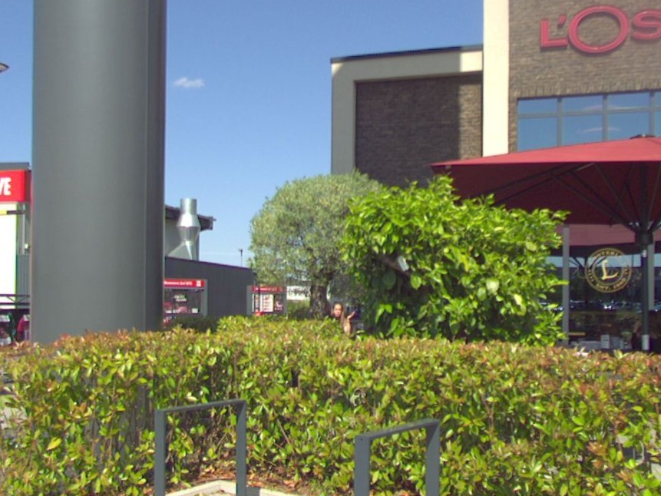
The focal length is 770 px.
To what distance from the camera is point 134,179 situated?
6649mm

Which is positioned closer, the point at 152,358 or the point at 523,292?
the point at 152,358

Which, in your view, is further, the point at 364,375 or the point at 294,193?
the point at 294,193

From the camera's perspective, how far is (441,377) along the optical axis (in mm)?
4949

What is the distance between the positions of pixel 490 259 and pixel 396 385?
1.67 meters

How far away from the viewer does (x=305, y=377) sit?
5.44m

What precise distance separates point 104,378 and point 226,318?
488cm

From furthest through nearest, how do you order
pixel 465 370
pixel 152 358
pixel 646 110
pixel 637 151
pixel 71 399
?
pixel 646 110, pixel 71 399, pixel 637 151, pixel 152 358, pixel 465 370

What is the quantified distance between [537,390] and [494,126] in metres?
13.1

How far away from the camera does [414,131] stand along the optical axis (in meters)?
17.9

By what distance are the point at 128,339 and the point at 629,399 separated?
3252 mm

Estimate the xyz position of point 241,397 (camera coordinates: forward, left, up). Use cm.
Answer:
(696, 83, -134)

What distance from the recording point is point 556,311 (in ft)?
20.2

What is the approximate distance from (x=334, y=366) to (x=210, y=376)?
1123mm

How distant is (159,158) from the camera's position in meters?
6.94

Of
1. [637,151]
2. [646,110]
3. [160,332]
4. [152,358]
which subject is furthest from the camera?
[646,110]

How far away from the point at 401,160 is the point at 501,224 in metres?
11.7

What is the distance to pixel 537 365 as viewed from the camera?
4.70 meters

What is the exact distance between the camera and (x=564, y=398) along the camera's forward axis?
15.2 ft

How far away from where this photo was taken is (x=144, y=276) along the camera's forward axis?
665cm

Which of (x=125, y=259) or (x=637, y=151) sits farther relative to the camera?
(x=637, y=151)

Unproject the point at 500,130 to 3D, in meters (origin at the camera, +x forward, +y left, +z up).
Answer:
(17.01, -3.67, 2.45)

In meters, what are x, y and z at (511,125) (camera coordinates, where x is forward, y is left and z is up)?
(17.45, -4.01, 2.63)
